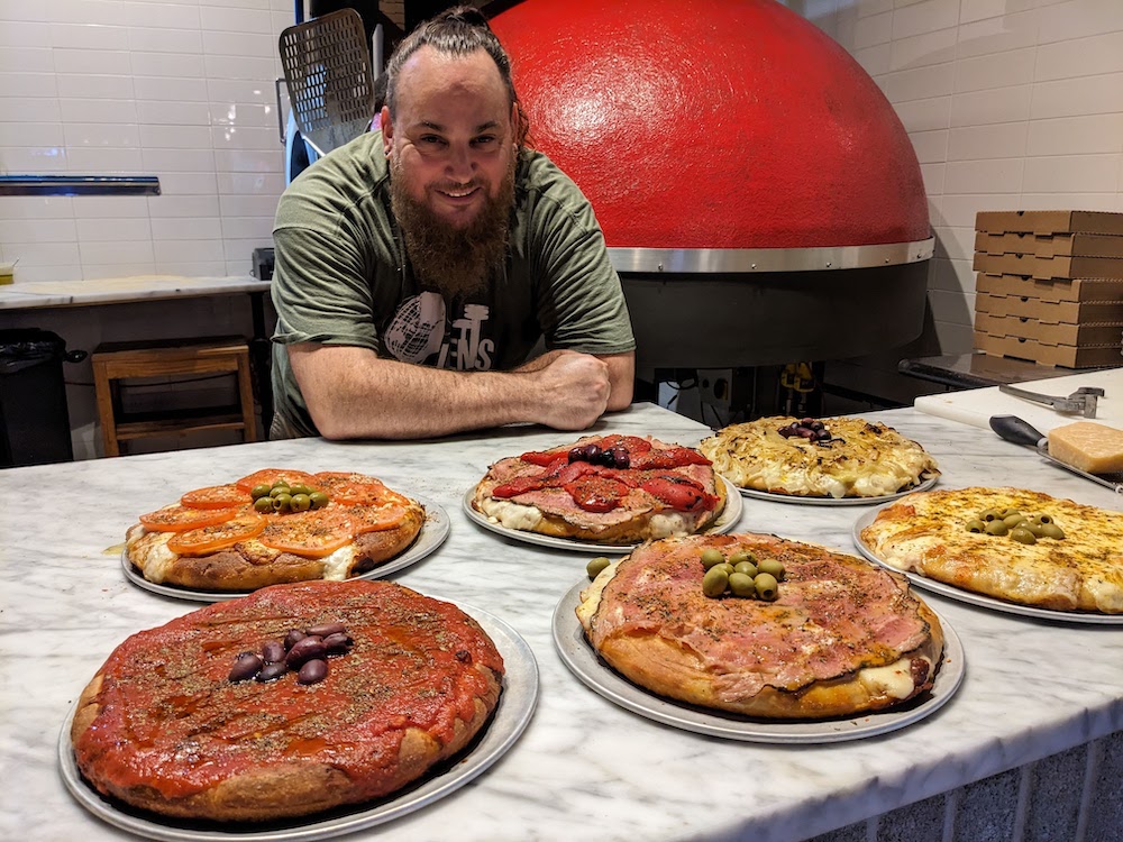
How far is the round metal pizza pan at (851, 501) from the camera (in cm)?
147.1
